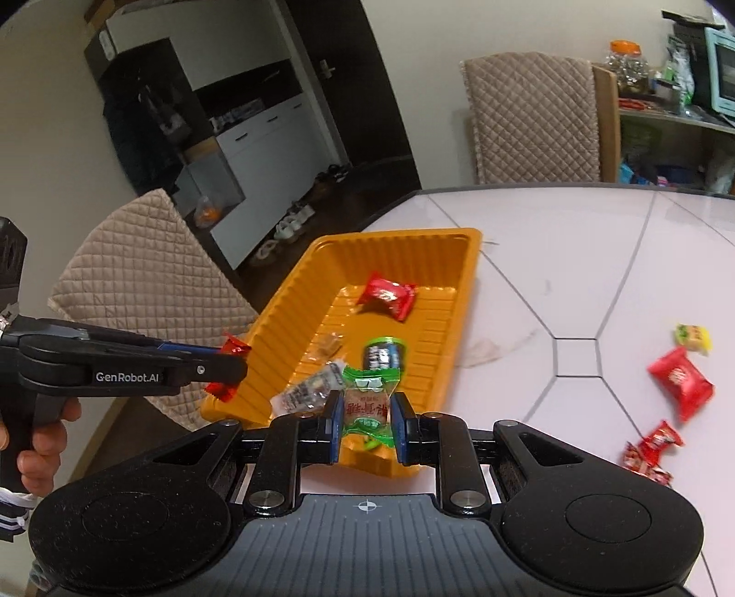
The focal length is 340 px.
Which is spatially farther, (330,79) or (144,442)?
(330,79)

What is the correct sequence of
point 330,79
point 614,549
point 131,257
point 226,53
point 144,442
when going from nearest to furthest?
point 614,549
point 131,257
point 144,442
point 226,53
point 330,79

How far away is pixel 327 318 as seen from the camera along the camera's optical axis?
0.427 m

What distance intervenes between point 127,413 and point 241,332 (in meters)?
1.305

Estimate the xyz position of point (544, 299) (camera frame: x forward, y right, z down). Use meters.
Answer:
(0.344, 0.195, -0.020)

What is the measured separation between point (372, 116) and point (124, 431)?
3060 millimetres

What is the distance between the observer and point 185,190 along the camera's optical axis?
1.948 m

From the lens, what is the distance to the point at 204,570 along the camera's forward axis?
0.037m

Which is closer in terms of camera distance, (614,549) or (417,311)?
(614,549)

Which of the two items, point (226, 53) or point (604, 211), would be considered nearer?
point (604, 211)

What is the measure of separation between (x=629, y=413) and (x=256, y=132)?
2.611 m

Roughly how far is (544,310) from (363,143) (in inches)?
121.19

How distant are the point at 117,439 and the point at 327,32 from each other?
11.224 feet

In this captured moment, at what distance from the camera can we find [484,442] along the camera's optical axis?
0.284ft

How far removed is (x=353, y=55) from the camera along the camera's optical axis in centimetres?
230.8

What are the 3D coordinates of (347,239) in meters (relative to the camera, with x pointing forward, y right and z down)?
(0.424, -0.026, -0.098)

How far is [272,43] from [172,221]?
243.1 centimetres

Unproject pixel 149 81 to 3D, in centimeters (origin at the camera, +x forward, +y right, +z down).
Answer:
(151.3, -144.6, -156.0)

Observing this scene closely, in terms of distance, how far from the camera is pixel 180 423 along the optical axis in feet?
2.656

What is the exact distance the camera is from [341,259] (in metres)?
0.444

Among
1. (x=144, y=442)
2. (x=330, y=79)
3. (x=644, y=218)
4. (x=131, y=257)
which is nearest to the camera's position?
(x=644, y=218)

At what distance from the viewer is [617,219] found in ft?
1.300

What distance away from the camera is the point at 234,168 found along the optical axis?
202.1cm
